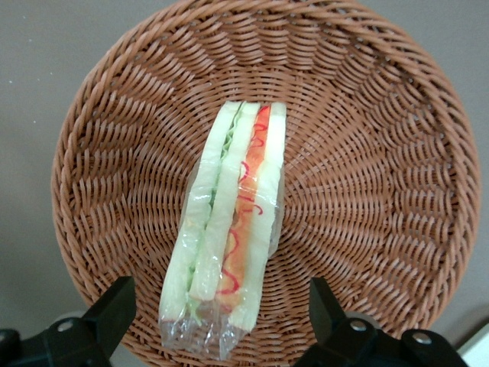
Input: To shove the wicker basket at (x=382, y=153) toward the middle of the image, which side of it do you press on, right or left?
A) left B) right
Output: B)
Input: Which side, left or right, should the arm veer to avoid clipping the wicker basket at (x=382, y=153)?
A) right B) left
Output: B)
